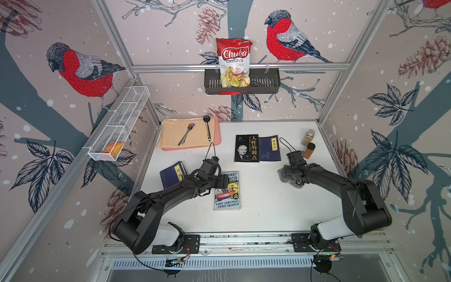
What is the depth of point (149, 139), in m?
1.197
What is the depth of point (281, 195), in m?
0.890
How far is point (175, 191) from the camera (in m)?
0.540
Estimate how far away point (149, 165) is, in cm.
101.7
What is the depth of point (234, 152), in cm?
105.9
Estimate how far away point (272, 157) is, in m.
1.029
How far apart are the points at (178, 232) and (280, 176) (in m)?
0.573
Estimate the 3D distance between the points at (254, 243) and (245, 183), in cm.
28.2
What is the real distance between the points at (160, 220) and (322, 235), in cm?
57.4
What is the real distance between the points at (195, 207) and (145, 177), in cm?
34.4
